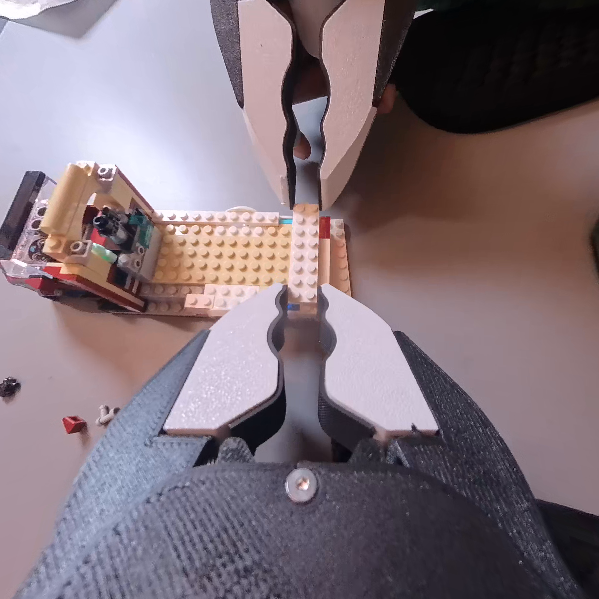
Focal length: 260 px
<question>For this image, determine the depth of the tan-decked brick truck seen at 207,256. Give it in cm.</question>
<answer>16.4 centimetres</answer>
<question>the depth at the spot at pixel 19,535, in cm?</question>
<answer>13.4 centimetres</answer>
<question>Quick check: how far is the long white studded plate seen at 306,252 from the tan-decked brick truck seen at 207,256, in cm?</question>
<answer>6.2 centimetres</answer>
